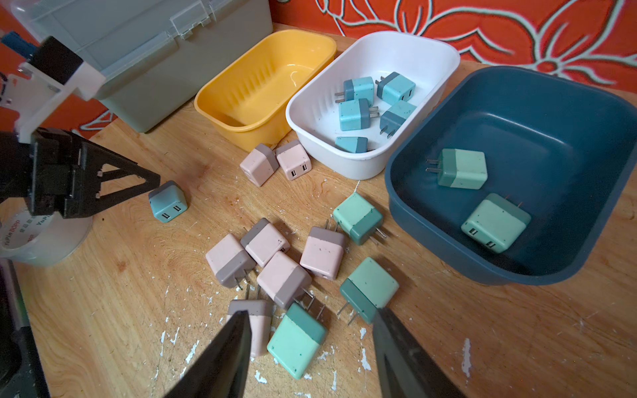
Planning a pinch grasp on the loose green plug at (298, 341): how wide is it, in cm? Maybe 4.1 centimeters.
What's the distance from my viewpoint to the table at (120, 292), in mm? Maybe 292 millimeters.
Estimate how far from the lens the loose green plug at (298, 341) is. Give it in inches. I'd say 8.1 inches.
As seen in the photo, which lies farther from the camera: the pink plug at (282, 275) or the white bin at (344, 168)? It would be the white bin.
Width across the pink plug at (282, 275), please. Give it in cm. Best guess: 4.7 centimeters.
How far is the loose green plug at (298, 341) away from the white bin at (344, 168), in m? Looks like 0.185 meters.
